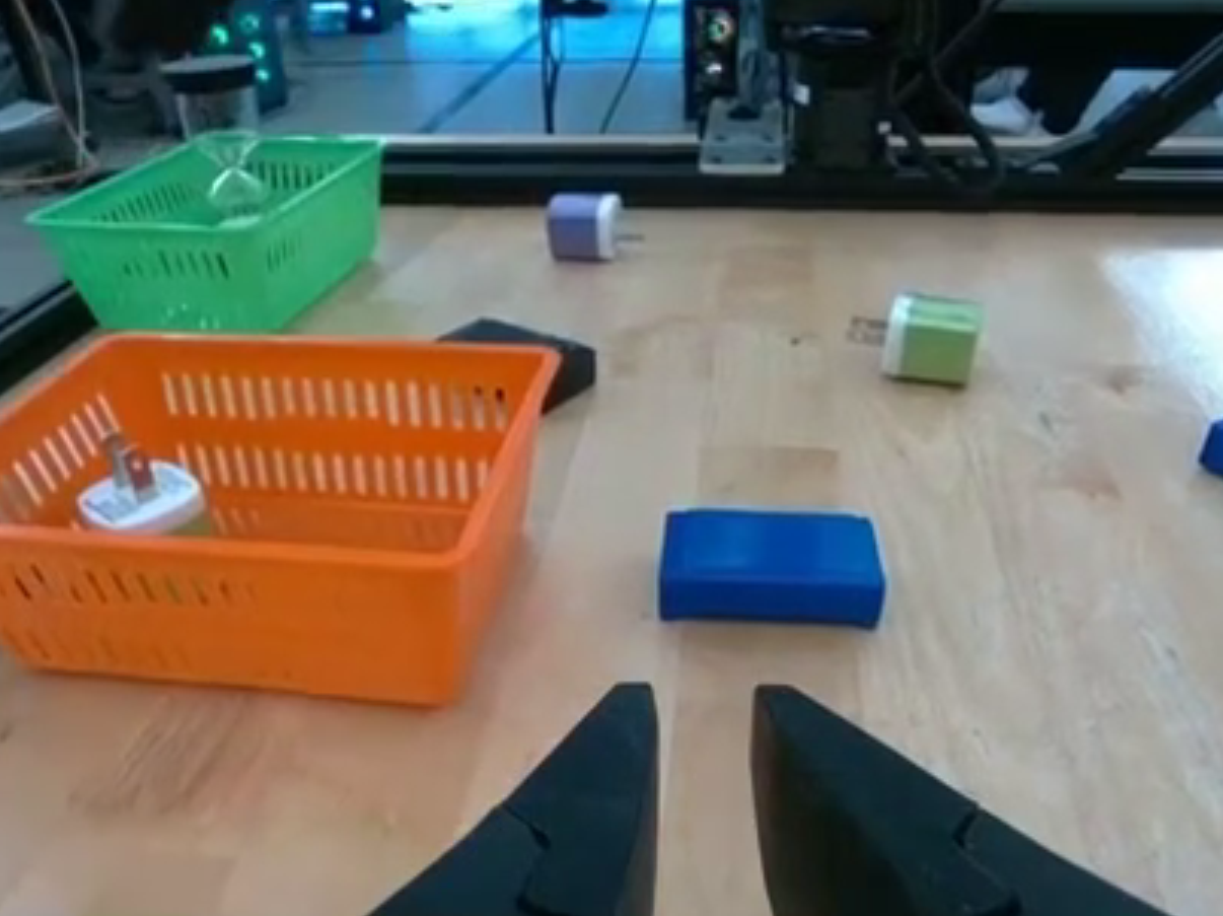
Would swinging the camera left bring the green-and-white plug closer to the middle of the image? No
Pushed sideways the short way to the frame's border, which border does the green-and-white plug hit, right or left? Right
